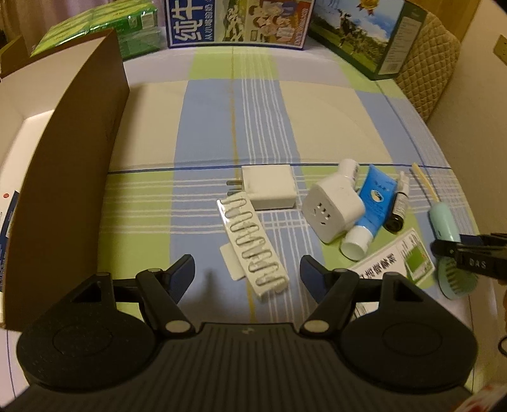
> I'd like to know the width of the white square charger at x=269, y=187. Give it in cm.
approx. 5.0 centimetres
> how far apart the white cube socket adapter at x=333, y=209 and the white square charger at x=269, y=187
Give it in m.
approx. 0.064 metres
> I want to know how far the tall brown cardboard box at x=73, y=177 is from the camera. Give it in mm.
approx. 159 millimetres
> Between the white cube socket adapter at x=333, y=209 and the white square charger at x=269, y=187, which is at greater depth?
the white square charger
